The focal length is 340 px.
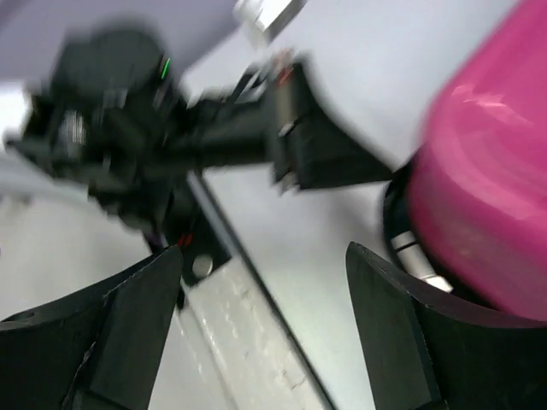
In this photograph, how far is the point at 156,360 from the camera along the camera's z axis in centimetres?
11.8

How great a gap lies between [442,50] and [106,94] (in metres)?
0.43

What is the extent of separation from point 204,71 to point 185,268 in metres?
0.35

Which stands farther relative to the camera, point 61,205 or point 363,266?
point 61,205

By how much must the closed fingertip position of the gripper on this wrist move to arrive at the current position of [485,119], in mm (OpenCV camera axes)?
(109, -63, 16)

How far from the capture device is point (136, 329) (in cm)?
10.1

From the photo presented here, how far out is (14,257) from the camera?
0.60 meters

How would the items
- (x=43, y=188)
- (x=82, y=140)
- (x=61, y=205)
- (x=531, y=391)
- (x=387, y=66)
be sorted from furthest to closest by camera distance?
(x=61, y=205), (x=387, y=66), (x=43, y=188), (x=82, y=140), (x=531, y=391)

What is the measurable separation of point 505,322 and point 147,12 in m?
0.62

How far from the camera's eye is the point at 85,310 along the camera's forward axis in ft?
0.26

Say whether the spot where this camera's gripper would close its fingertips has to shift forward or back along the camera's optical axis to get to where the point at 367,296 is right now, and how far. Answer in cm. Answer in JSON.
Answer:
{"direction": "back", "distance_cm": 3.1}

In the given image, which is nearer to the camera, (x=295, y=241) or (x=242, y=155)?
(x=242, y=155)

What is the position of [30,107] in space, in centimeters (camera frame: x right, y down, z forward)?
(-19.4, -8.0, 26.5)

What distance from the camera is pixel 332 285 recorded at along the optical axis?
15.17 inches

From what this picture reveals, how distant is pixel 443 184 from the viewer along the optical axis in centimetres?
16.6

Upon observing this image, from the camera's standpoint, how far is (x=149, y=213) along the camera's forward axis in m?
0.37

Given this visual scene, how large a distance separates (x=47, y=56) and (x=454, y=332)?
0.64 m

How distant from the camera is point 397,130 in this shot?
0.42 m

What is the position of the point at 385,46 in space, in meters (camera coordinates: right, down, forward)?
(0.157, -0.228, 0.474)

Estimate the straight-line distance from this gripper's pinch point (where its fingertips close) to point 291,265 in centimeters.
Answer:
26.8

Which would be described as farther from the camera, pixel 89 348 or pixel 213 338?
pixel 213 338

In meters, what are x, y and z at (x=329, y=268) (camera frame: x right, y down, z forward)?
(0.063, 0.071, 0.394)

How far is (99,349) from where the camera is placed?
80 millimetres

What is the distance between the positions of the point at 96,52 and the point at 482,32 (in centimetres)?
45.7

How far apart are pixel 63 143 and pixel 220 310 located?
0.851 ft

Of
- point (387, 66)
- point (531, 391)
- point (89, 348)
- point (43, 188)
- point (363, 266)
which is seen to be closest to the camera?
point (531, 391)

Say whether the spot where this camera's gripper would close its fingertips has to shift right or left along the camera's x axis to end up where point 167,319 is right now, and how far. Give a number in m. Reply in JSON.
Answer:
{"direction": "left", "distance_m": 0.036}
